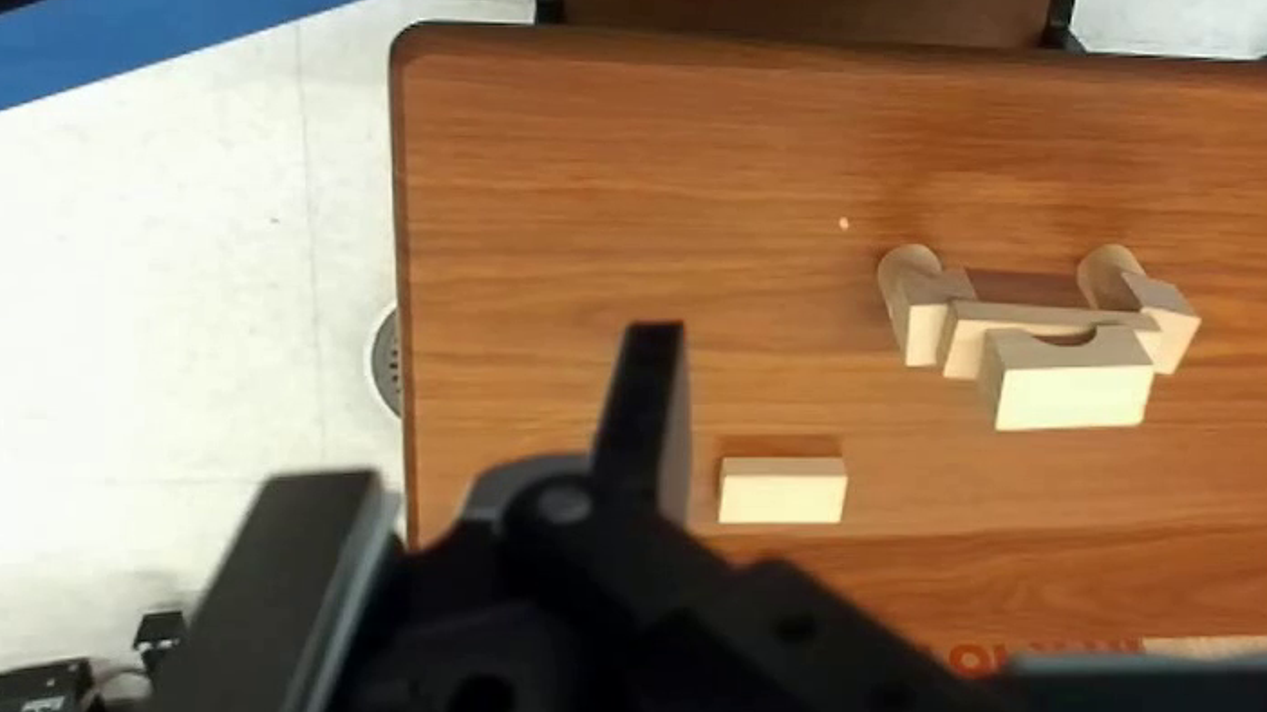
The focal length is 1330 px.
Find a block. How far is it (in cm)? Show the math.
Location: (1072, 393)
Endpoints: (982, 380), (1153, 373)
Size in the image = sqrt((1153 - 982)^2 + (380 - 373)^2) = 171 px
Physical size: about 7.2 cm
Distance = focal length * physical size / size in the image = 1330 * 7.2 / 171 = 56.0 cm
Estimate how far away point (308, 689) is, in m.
0.090
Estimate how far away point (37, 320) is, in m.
1.439
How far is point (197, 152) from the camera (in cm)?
136.4
